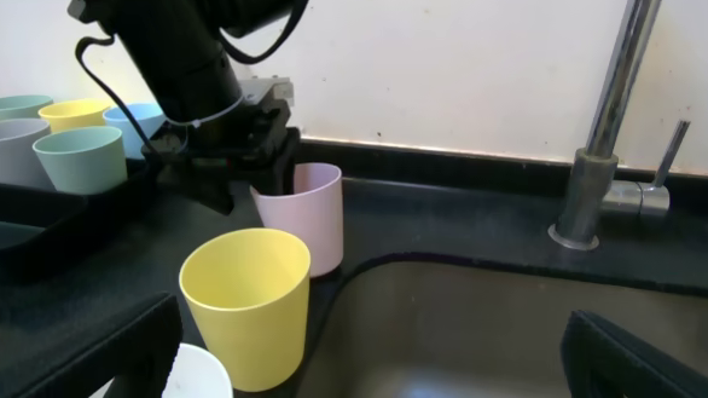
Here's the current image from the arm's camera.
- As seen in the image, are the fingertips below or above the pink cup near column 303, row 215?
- below
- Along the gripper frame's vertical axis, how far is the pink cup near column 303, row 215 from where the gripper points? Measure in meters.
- down: 0.093 m
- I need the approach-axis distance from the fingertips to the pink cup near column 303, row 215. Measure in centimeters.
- approximately 18.5 cm
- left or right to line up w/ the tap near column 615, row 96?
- right
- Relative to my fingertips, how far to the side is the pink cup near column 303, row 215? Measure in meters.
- left: 0.056 m
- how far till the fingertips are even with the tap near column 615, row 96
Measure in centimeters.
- approximately 27.4 cm
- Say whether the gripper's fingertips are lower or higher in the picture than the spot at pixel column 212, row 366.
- higher
